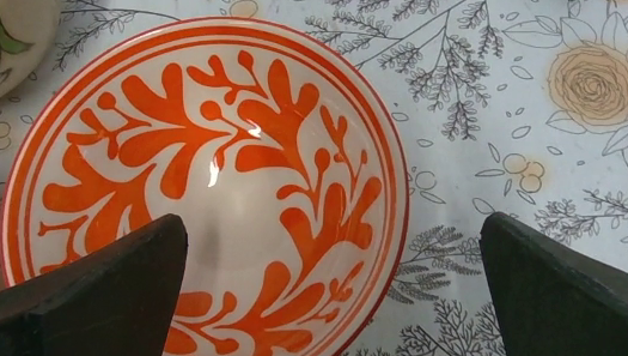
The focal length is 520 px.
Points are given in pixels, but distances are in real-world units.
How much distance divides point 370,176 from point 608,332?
8.8 centimetres

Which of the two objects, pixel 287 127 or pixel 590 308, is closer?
pixel 590 308

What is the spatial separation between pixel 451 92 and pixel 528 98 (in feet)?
0.105

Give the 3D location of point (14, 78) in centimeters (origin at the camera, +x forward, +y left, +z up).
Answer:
(20.3, 11.6, 3.9)

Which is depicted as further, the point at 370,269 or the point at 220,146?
the point at 220,146

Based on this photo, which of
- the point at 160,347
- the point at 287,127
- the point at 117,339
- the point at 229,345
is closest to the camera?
the point at 117,339

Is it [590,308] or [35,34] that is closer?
[590,308]

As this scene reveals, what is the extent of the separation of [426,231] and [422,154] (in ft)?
0.105

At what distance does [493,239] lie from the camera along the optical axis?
0.138 meters

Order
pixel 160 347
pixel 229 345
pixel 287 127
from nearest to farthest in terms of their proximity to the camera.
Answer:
1. pixel 160 347
2. pixel 229 345
3. pixel 287 127

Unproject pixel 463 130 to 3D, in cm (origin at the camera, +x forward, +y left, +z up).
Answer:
(21.1, -6.2, 2.0)

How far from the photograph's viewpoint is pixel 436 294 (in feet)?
0.626

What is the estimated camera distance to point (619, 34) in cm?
22.0

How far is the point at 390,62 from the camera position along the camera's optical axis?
0.730 feet

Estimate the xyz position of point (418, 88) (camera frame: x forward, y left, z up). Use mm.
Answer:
(218, -44, 38)

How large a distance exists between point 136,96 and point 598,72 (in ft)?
0.612

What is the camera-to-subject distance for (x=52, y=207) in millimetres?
161

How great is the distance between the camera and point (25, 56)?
0.198m

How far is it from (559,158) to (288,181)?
109mm

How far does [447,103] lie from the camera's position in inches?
8.45

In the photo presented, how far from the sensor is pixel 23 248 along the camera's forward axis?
0.150 metres

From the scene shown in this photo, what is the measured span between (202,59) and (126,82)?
0.026 m

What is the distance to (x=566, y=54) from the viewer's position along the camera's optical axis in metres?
0.218
